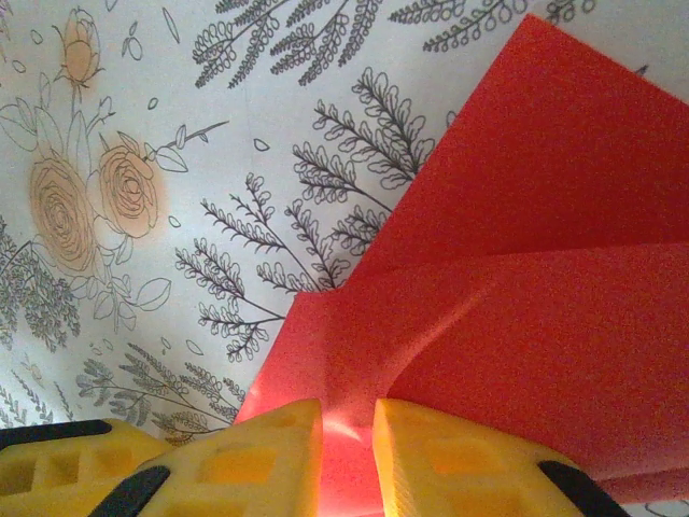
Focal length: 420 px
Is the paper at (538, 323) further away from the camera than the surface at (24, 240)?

nope

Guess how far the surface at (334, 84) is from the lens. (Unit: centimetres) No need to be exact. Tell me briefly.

8 cm or so.

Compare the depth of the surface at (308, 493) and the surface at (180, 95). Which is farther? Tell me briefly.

Farther: the surface at (180, 95)

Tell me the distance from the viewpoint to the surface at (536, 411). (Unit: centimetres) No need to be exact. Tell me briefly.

Close to 7 cm.

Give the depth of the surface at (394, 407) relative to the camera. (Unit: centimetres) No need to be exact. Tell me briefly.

Looks like 8 cm.

